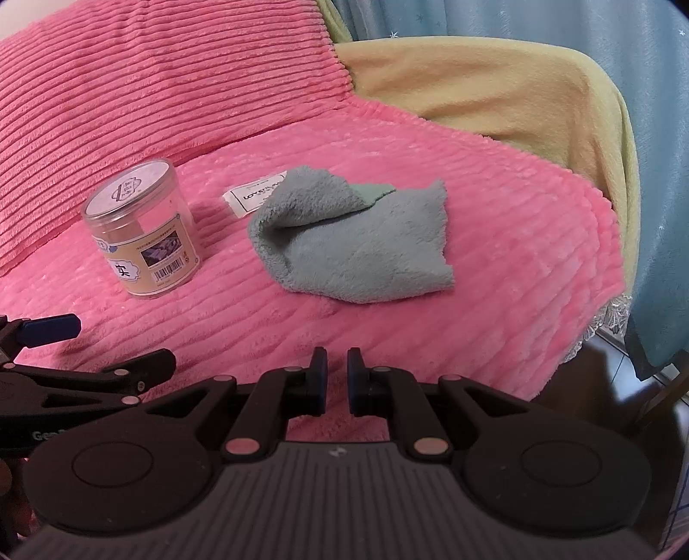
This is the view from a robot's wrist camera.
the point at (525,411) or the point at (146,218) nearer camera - the point at (525,411)
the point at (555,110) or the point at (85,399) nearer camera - the point at (85,399)
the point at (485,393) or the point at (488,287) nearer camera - the point at (485,393)
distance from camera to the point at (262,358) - 0.177m
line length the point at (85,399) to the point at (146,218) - 0.138m
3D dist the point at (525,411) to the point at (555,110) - 0.412m
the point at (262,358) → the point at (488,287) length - 0.144m
